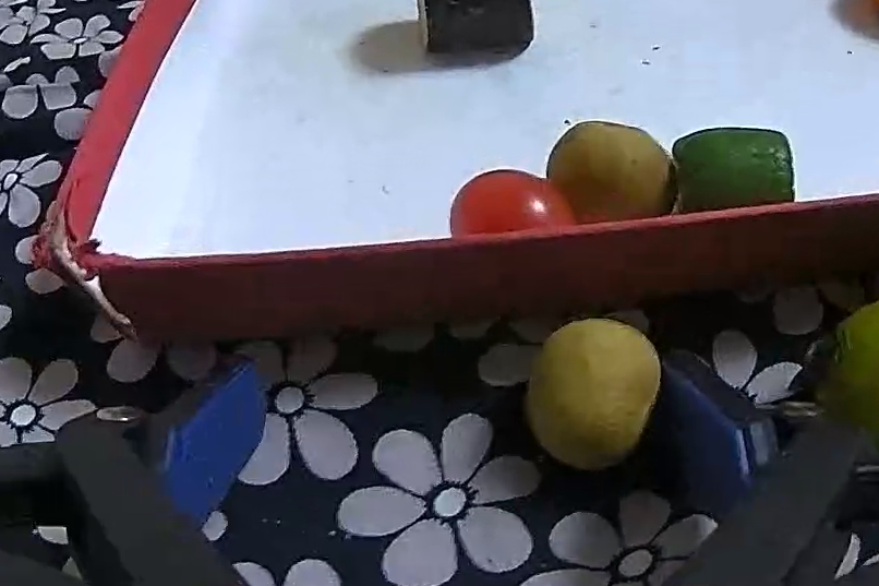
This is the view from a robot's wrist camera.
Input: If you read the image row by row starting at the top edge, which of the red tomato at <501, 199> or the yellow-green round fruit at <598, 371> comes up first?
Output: the red tomato
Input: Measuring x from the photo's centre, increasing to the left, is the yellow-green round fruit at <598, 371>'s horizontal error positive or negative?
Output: negative
